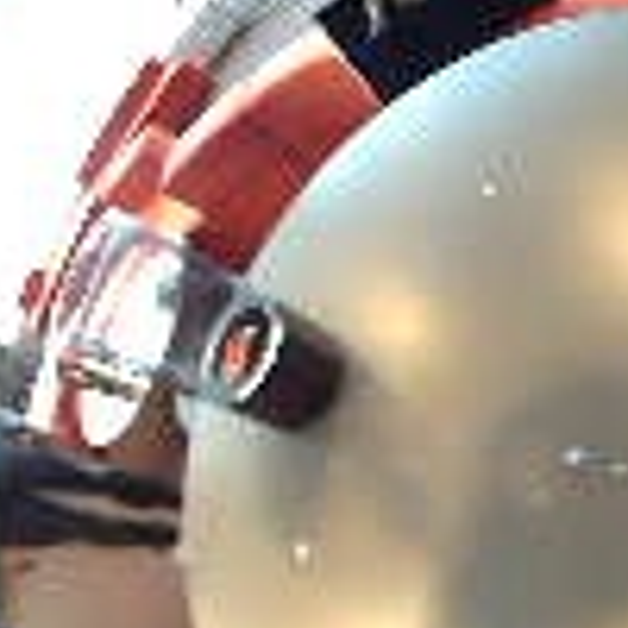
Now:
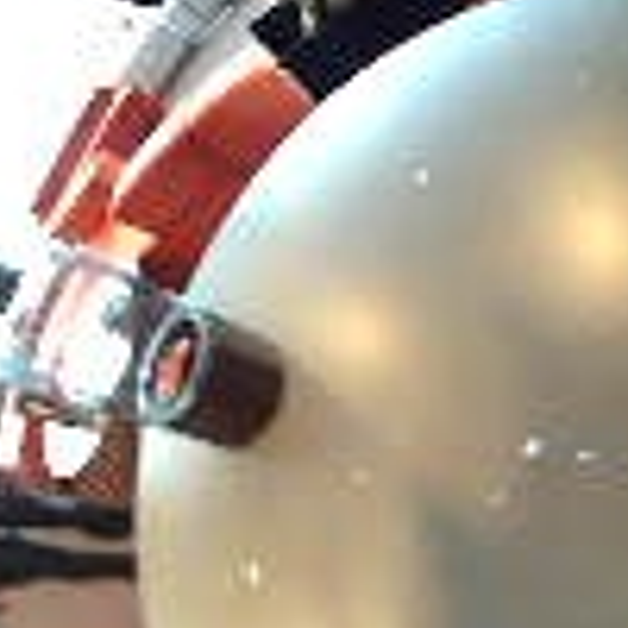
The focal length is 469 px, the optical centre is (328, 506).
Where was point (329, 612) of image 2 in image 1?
[372, 591]
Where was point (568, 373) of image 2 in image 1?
[612, 388]
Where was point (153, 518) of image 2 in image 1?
[205, 492]
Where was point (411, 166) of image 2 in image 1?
[479, 178]
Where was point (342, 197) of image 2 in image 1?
[407, 199]
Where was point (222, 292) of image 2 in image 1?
[289, 282]
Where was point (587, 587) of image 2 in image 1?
[613, 583]
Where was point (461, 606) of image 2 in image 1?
[497, 591]
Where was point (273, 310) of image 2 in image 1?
[337, 305]
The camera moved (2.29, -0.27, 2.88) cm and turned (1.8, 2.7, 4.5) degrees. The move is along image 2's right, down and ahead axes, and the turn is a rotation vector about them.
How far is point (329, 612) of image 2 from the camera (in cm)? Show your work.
Same point in image 1: (372, 591)
Lens distortion: small
Corrected for the turn = (372, 591) rotated by (-1.8, -2.7, -4.5) degrees = (357, 603)
Shift in x = 357 − 329 = 28 px
Pixels from centre = 357 − 328 = 29 px
Depth = (focal length × move right − pixels from centre × move ahead) ÷ shift = (469 × 2.29 − 29 × 2.88) ÷ 28 = (1074.01 − 83.52) ÷ 28 = 990.49 ÷ 28 = 35.4 cm
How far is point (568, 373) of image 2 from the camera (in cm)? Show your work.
Same point in image 1: (612, 388)
Lens distortion: too large to triangulate
Depth by eye ≈ 26.2 cm
